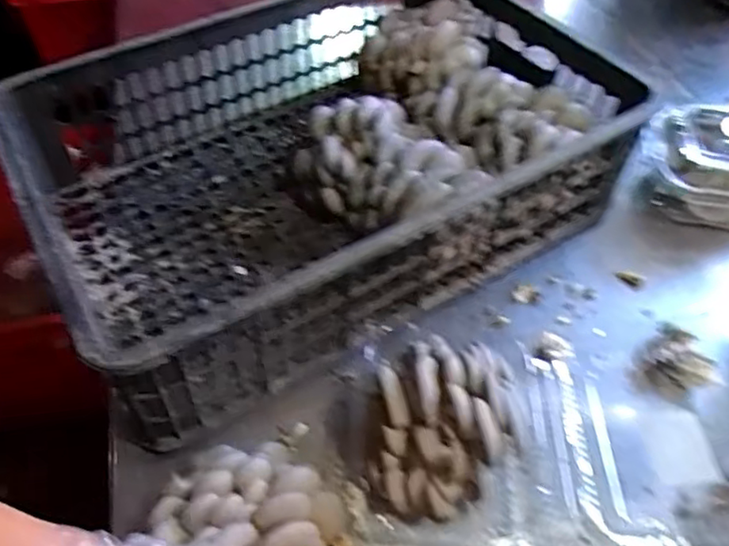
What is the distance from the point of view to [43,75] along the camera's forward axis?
24.84 inches

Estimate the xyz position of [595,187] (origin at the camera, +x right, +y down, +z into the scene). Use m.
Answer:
(0.248, -0.094, 0.692)

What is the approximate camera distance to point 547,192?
24.91 inches

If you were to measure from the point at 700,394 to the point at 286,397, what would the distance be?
38.4 cm

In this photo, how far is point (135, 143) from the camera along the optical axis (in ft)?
2.487

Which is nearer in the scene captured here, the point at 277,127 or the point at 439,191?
the point at 439,191

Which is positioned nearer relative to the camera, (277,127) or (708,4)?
(277,127)

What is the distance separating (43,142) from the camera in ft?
2.282

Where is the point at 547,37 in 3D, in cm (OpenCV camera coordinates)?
(20.4, -26.5, 70.2)

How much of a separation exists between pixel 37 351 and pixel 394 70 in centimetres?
63.3

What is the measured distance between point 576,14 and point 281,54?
567 mm

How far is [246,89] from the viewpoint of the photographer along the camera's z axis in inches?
31.33

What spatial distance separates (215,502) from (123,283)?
0.298m

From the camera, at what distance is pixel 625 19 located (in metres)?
1.020

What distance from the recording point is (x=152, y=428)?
0.551 m

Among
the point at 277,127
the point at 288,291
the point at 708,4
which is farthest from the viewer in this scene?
the point at 708,4

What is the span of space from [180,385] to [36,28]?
122.4cm

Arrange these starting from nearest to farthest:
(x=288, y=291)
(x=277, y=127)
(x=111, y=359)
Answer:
(x=111, y=359) → (x=288, y=291) → (x=277, y=127)

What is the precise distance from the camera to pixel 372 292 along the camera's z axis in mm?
564

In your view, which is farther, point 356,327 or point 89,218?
point 89,218

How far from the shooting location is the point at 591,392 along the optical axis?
1.950ft

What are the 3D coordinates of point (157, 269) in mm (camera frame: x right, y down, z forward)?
(-229, -4, 677)

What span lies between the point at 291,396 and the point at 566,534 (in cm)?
25.5
